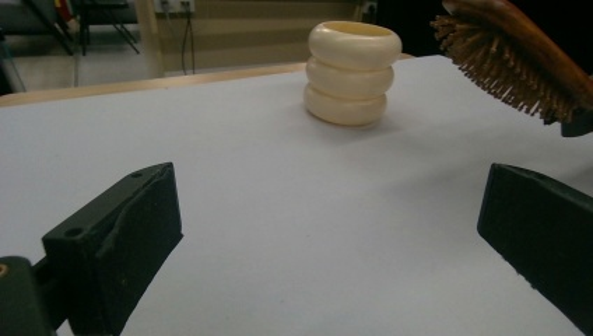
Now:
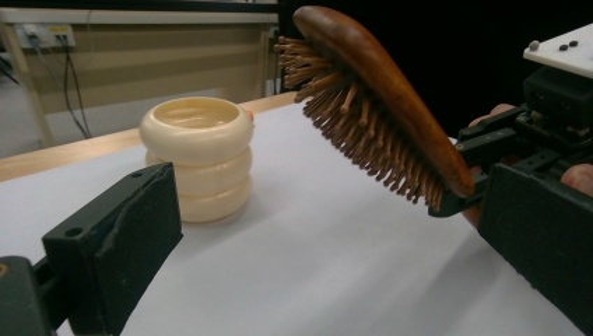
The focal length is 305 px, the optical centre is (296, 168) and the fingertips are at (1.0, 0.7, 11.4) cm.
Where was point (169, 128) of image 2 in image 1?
[336, 34]
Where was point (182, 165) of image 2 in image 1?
[338, 67]
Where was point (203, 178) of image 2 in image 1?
[355, 82]
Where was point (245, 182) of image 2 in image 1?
[383, 100]
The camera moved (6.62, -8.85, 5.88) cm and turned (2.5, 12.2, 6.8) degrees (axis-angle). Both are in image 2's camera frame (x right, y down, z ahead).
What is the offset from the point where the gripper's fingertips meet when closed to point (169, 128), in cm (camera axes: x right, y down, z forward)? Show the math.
In image 1: (336, 34)
Lens distortion: small
Without the rotation = (336, 34) rotated by (-2.5, -12.2, -6.8) degrees = (256, 50)
Disparity in x = 256 − 169 = 87 px
Pixels from centre = 256 − 296 = -40 px
Depth = (focal length × move right − pixels from centre × move ahead) ÷ disparity = (305 × 6.62 − (-40) × 5.88) ÷ 87 = (2019.1 − (-235.2)) ÷ 87 = 2254.3 ÷ 87 = 25.9 cm
Right of the camera = (x − centre x) × depth ÷ focal length = (169 − 296) × 25.9 ÷ 305 = -10.8 cm
Down from the camera = (y − centre y) × depth ÷ focal length = (128 − 168) × 25.9 ÷ 305 = -3.4 cm
Offset = (right, down, depth) − fingertips = (-10.8, -3.4, 25.9) − (1.0, 0.7, 11.4) = (-11.8, -4.1, 14.5) cm
Between the fingers? no
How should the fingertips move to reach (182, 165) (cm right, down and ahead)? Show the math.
In image 1: (338, 67)
Lens distortion: small
Without the rotation = (338, 67) rotated by (-2.5, -12.2, -6.8) degrees = (261, 81)
Disparity in y = 81 − 165 = -84 px
Pixels from centre = 81 − 168 = -87 px
Depth = (focal length × move down − pixels from centre × move ahead) ÷ disparity = (305 × (-8.85) − (-87) × 5.88) ÷ (-84) = (-2699.25 − (-511.56)) ÷ (-84) = -2187.69 ÷ (-84) = 26.0 cm
Right of the camera = (x − centre x) × depth ÷ focal length = (182 − 296) × 26.0 ÷ 305 = -9.7 cm
Down from the camera = (y − centre y) × depth ÷ focal length = (165 − 168) × 26.0 ÷ 305 = -0.3 cm
Offset = (right, down, depth) − fingertips = (-9.7, -0.3, 26.0) − (1.0, 0.7, 11.4) = (-10.7, -1.0, 14.6) cm
Between the fingers? no
